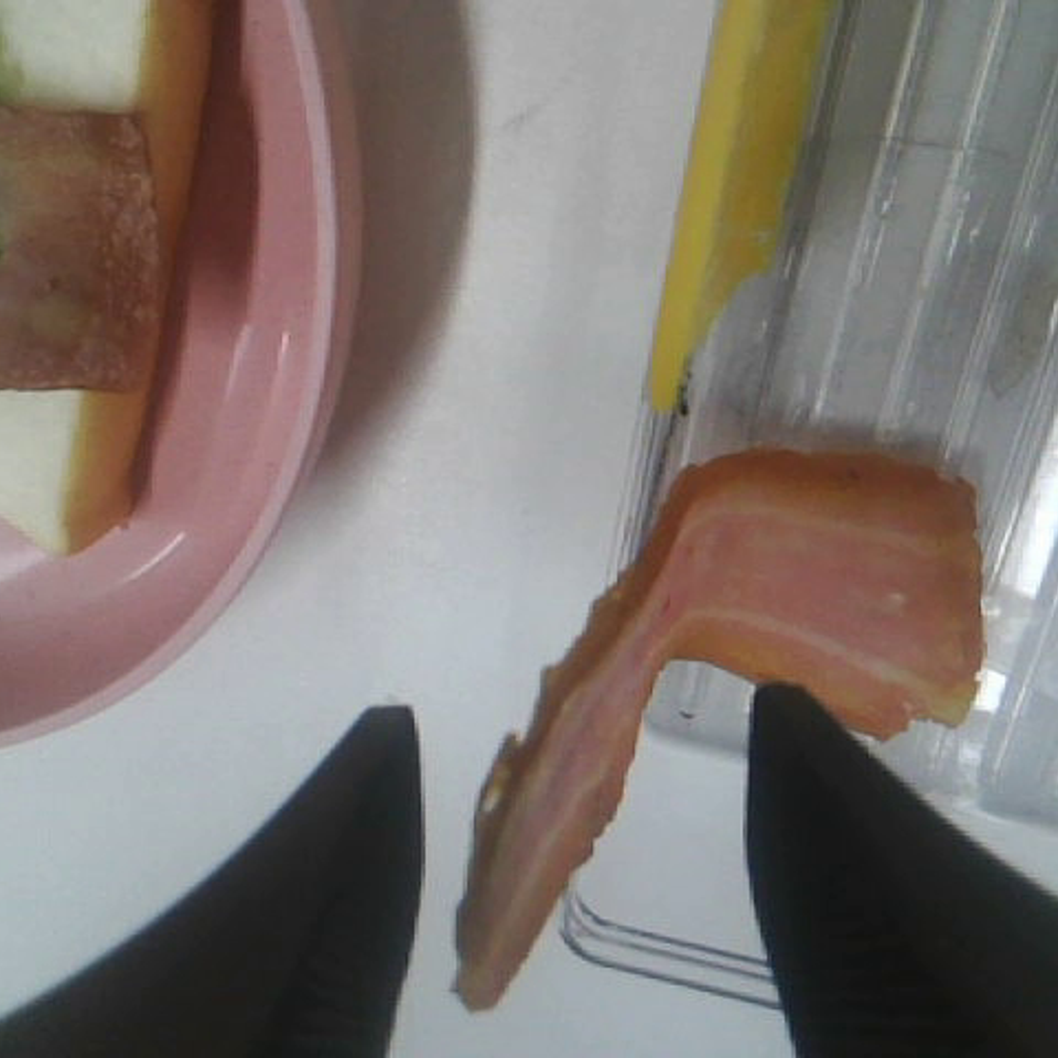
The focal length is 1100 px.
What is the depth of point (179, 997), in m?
0.067
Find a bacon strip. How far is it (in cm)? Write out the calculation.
Position in the image: (7, 221)
Edges: (9, 109), (9, 386)
Size in pixels = 386 - 109 = 277 px
Actual size: about 4.0 cm
Depth = focal length * actual size / size in pixels = 1100 * 4.0 / 277 = 15.9 cm
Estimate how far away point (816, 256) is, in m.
0.173
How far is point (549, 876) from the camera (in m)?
0.125
